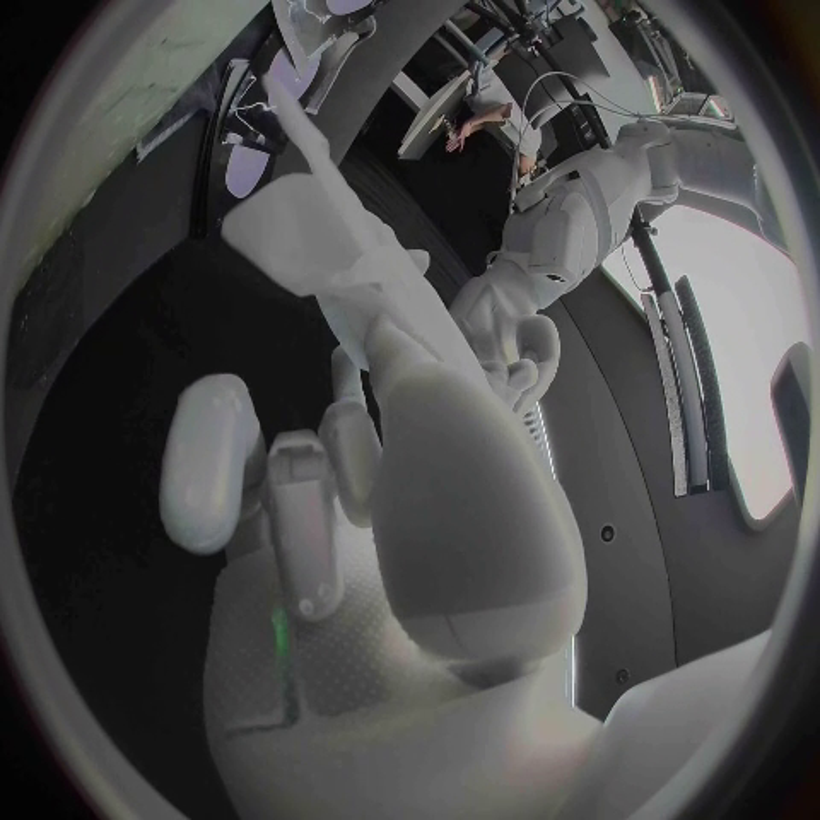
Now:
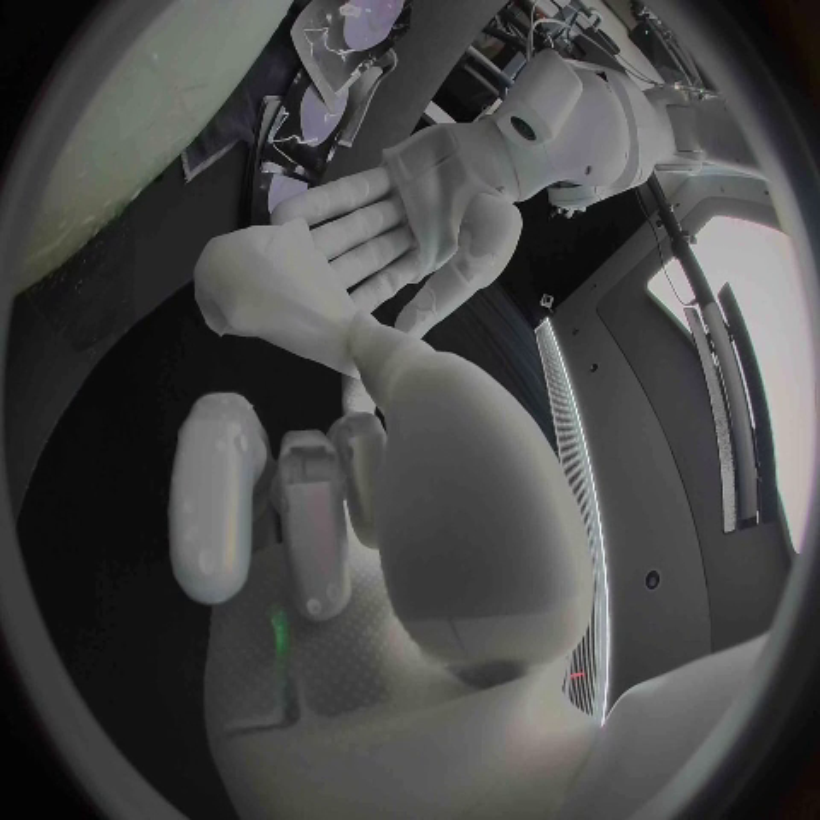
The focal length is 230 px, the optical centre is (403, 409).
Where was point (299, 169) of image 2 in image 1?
[261, 139]
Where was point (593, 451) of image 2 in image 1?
[546, 413]
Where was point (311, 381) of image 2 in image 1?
[270, 363]
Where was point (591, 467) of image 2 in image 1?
[544, 427]
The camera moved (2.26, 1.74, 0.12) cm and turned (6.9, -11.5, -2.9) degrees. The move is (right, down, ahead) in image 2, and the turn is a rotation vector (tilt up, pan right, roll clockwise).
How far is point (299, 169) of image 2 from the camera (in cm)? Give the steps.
Match in image 1: (261, 139)
Lens distortion: too large to triangulate
Estimated depth ~ 21.5 cm
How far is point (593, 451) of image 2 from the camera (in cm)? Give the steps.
Match in image 1: (546, 413)
Lens distortion: too large to triangulate
Estimated depth ~ 128.5 cm
